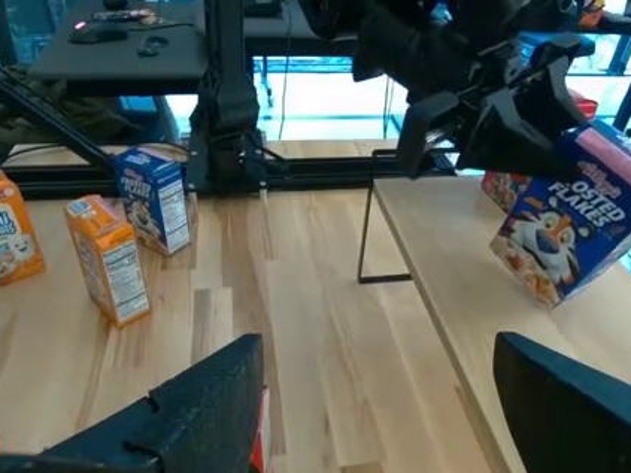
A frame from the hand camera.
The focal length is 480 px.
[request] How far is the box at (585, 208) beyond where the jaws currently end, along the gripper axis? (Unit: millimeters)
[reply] approx. 214 millimeters
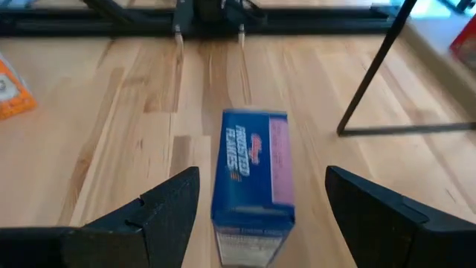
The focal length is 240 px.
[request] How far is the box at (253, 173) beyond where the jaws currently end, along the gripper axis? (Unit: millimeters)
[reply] approx. 14 millimeters
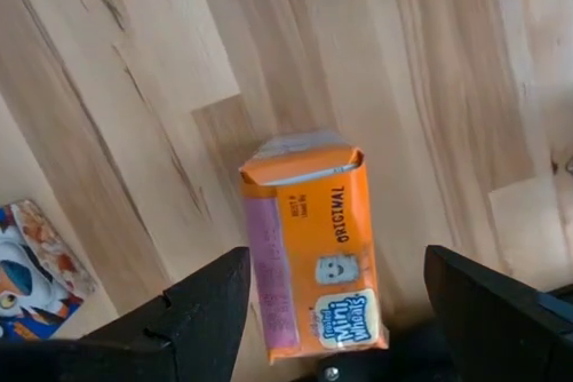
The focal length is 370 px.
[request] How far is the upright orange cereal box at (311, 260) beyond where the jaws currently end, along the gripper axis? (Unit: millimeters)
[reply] approx. 8 millimeters
